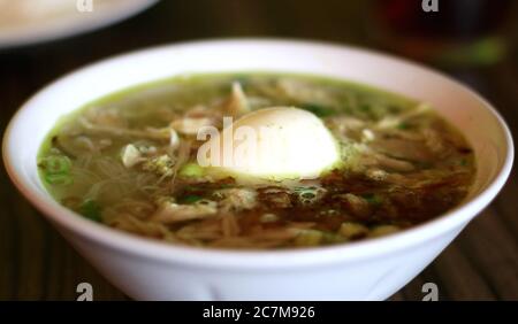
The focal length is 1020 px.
At full length, the soup measures close to 144 mm.
